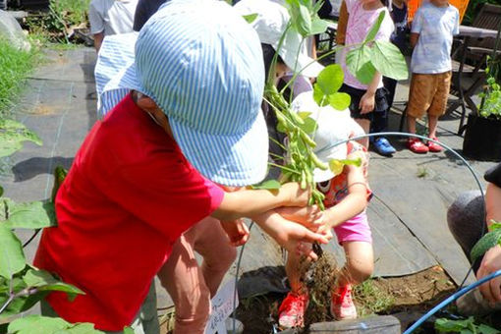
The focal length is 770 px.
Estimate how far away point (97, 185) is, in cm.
158.1
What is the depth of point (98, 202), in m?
1.62
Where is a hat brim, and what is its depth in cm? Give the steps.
Position in the image: (226, 152)
Opposite edges: (178, 143), (267, 160)
Apparent size = √((267 - 178)² + (160 - 143)²) = 91 px
Real size ≈ 17.0 cm
Depth = focal length · real size / apparent size = 770 · 17.0 / 91 = 143.8 cm
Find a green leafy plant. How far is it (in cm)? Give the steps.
Position in the image: (323, 92)
Opposite edges: (278, 185), (382, 12)
Apparent size = √((382 - 278)² + (185 - 12)²) = 202 px
Real size ≈ 43.6 cm
Depth = focal length · real size / apparent size = 770 · 43.6 / 202 = 166.2 cm
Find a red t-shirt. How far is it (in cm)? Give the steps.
Position in the image: (121, 217)
Opposite edges: (80, 321), (156, 125)
Apparent size = √((156 - 80)² + (321 - 125)²) = 210 px
Real size ≈ 44.4 cm
Depth = focal length · real size / apparent size = 770 · 44.4 / 210 = 162.8 cm
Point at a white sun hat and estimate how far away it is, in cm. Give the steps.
Position in the image: (327, 132)
Opposite edges: (311, 91), (334, 175)
Apparent size = √((334 - 311)² + (175 - 91)²) = 87 px
Real size ≈ 21.8 cm
Depth = focal length · real size / apparent size = 770 · 21.8 / 87 = 192.9 cm
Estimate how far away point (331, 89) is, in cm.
164.4
